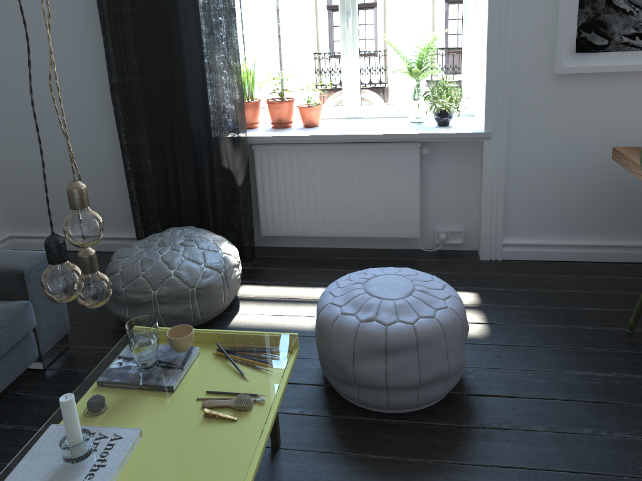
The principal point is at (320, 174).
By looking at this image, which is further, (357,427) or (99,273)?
(357,427)

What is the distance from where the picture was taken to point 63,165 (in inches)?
140

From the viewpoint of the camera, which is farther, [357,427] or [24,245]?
[24,245]

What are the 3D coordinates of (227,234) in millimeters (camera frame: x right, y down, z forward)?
(-573, 366, 3373)

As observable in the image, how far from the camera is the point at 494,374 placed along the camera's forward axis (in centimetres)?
223

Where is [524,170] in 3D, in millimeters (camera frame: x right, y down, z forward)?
(1139, -23, 3090)

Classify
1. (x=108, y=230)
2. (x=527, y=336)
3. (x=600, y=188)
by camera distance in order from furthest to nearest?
(x=108, y=230), (x=600, y=188), (x=527, y=336)

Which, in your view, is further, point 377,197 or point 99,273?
point 377,197

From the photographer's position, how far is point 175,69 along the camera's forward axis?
3120 millimetres

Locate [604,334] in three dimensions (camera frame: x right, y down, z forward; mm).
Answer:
(1263, 710, 2459)

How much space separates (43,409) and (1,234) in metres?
1.94

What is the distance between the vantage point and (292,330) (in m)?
2.62

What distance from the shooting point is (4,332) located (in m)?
2.11

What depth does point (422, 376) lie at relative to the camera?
76.9 inches

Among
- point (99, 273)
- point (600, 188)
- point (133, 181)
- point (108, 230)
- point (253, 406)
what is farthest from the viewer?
point (253, 406)

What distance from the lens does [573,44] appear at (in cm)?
287

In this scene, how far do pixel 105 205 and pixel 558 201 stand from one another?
9.14 ft

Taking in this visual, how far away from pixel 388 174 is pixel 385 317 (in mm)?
1359

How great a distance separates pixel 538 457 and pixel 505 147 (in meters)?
1.67

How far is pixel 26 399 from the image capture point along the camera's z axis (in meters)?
2.23

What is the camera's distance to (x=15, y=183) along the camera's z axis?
3.66m

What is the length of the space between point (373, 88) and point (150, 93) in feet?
4.54

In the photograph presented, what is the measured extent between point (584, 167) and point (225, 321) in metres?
2.09
